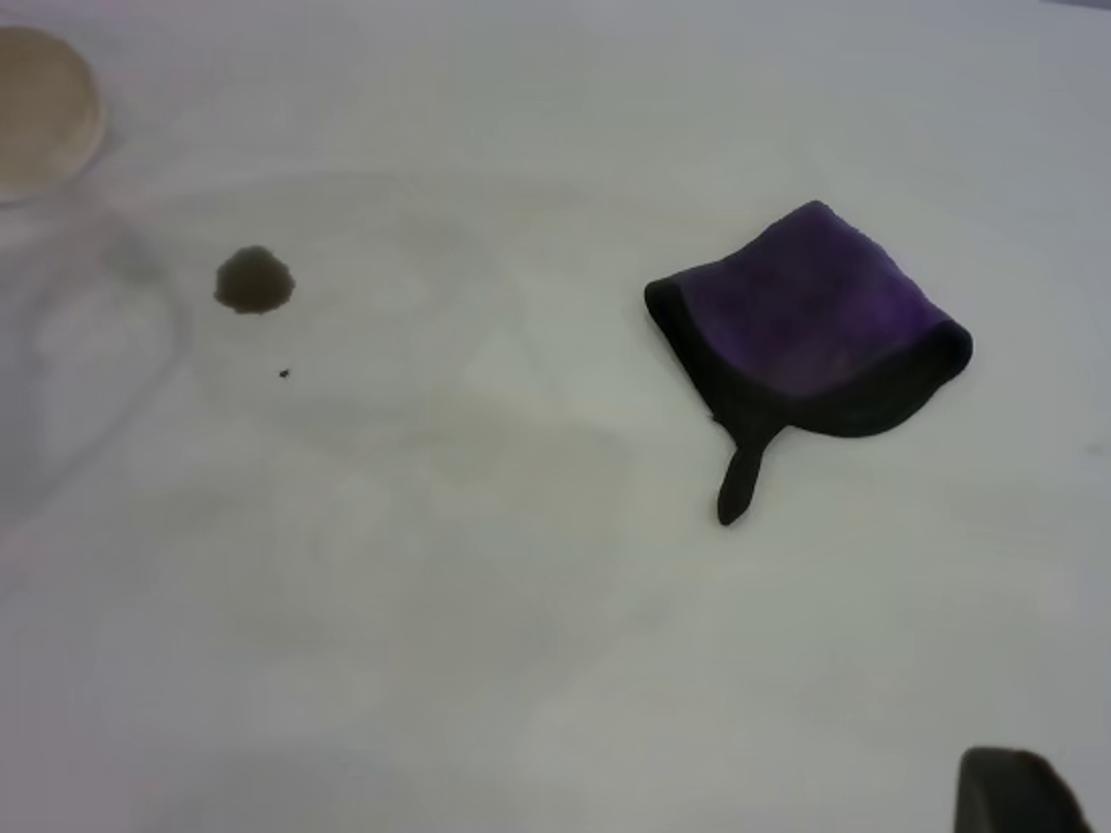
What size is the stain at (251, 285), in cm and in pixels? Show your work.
Physical size ≈ 3.3 cm
Edge pixels: (230, 307), (277, 260)
Size in pixels = √((277 − 230)² + (307 − 260)²) = 66 px
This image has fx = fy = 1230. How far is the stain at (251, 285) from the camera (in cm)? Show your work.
Distance = focal length × physical size ÷ size in pixels = 1230 × 3.3 ÷ 66 = 61.5 cm
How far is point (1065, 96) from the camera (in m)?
0.682
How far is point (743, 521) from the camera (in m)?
0.536
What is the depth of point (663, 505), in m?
0.539
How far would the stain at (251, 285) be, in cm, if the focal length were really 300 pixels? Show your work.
Distance = focal length × physical size ÷ size in pixels = 300 × 3.3 ÷ 66 = 15.0 cm
